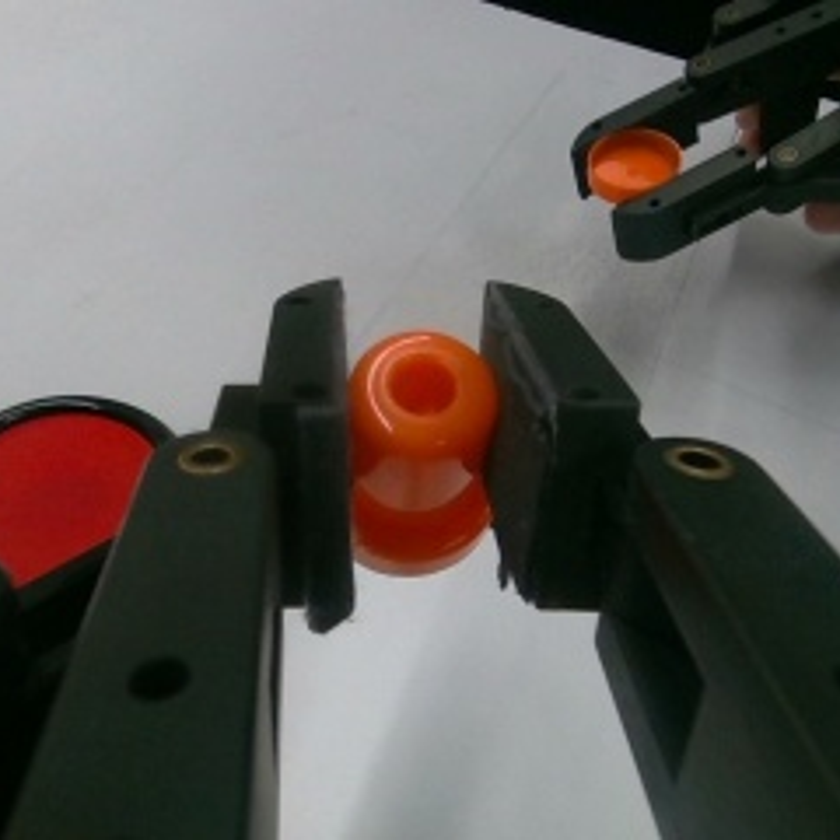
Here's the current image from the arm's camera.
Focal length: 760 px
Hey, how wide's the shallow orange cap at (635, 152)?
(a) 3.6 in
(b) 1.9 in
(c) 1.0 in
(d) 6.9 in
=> (c) 1.0 in
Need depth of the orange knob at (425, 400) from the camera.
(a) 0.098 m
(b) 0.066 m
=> (a) 0.098 m
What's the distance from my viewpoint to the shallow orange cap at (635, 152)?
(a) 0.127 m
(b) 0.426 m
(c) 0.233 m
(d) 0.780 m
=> (c) 0.233 m
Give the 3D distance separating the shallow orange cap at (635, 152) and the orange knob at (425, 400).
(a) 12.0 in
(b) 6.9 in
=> (b) 6.9 in
